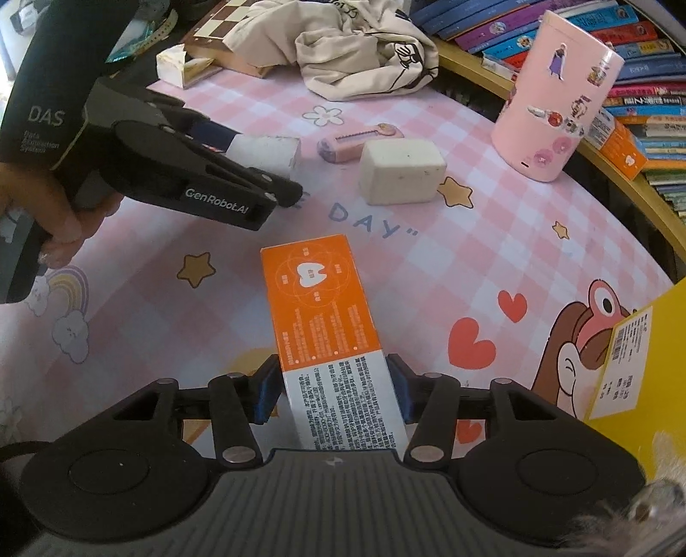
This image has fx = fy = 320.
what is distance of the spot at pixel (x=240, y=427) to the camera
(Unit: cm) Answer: ~6.6 cm
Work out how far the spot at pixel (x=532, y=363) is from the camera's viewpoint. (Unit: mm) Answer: ~177 mm
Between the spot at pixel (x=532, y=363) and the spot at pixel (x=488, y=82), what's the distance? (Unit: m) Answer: ~0.315 m
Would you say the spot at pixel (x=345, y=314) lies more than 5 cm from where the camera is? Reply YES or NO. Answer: YES
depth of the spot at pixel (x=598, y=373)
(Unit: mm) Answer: ~174 mm
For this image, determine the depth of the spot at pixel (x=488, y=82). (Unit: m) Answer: ~0.288 m
